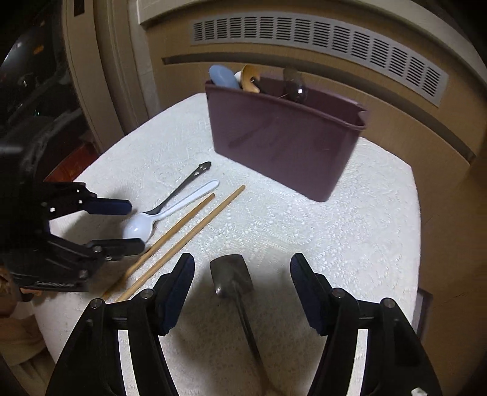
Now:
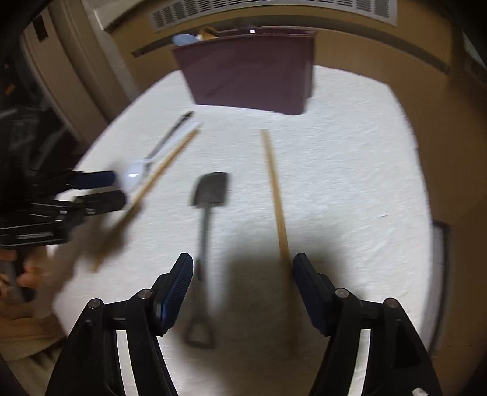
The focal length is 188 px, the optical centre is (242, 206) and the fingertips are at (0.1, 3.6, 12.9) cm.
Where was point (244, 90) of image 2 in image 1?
[272, 160]
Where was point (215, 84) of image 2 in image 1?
[241, 136]
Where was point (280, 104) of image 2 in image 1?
[306, 186]
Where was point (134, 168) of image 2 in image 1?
[139, 223]
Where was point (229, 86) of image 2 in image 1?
[257, 147]
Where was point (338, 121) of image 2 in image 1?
[358, 217]
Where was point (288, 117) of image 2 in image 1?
[311, 204]
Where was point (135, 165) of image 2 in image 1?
[140, 218]
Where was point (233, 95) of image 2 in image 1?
[258, 159]
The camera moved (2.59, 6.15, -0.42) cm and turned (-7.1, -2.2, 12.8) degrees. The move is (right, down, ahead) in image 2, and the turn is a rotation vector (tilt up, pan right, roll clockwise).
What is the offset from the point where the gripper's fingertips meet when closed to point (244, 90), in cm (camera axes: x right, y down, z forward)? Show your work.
Match in image 1: (272, 160)
Lens distortion: too large to triangulate
Depth by eye ≈ 20.1 cm
Right of the camera ≈ 0.3 cm
Down from the camera ≈ -14.4 cm
From the fingertips = (right, down, depth) - fingertips = (0.3, -14.4, 20.1) - (0.1, 3.6, 12.9) = (0.2, -18.0, 7.2) cm
Between the fingers? no
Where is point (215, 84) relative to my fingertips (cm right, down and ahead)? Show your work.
Match in image 1: (241, 136)
Lens distortion: too large to triangulate
Depth by eye ≈ 21.1 cm
Right of the camera ≈ -3.7 cm
Down from the camera ≈ -16.2 cm
From the fingertips = (right, down, depth) - fingertips = (-3.7, -16.2, 21.1) - (0.1, 3.6, 12.9) = (-3.8, -19.8, 8.2) cm
Between the fingers? no
